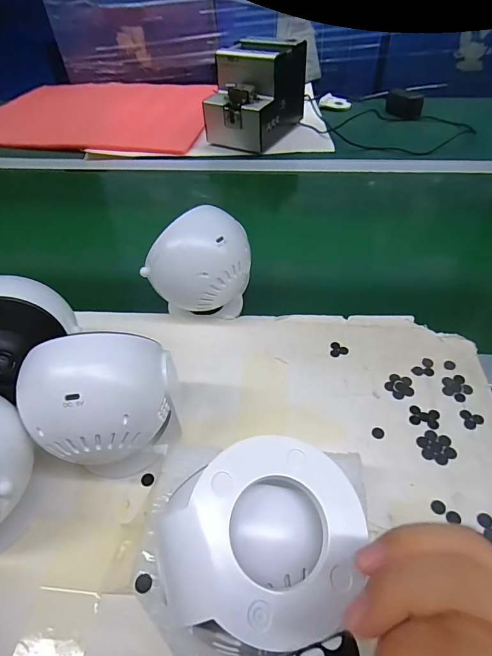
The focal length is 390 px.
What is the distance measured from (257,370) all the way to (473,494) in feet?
0.671

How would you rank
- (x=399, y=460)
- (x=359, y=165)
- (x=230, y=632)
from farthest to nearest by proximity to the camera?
1. (x=359, y=165)
2. (x=399, y=460)
3. (x=230, y=632)

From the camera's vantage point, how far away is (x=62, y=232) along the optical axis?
124.4 cm

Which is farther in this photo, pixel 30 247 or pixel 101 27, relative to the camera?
pixel 30 247

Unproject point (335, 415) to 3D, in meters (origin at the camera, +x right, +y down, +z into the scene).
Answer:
(0.081, 0.079, 0.354)

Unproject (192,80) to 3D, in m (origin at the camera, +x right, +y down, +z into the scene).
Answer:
(-0.143, -0.658, 1.037)

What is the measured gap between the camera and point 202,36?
955 mm

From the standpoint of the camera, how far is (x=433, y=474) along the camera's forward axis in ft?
1.035

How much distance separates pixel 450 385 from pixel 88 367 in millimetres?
319

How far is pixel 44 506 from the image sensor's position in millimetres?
311

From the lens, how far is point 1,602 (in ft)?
0.876

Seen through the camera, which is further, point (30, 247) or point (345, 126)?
point (30, 247)

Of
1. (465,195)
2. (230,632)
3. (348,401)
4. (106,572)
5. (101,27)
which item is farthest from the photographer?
(465,195)

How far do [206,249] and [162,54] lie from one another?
909mm

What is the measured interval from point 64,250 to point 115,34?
626mm

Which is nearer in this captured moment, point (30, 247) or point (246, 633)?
point (246, 633)

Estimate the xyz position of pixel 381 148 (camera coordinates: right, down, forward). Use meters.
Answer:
(0.256, -0.340, 0.739)

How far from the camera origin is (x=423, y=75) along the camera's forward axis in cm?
100.2

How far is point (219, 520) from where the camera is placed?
0.576 feet

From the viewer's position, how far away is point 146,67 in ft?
3.340

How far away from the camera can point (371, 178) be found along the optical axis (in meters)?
1.182

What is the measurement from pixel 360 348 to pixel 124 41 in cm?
102.3

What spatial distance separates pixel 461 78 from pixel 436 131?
401 millimetres
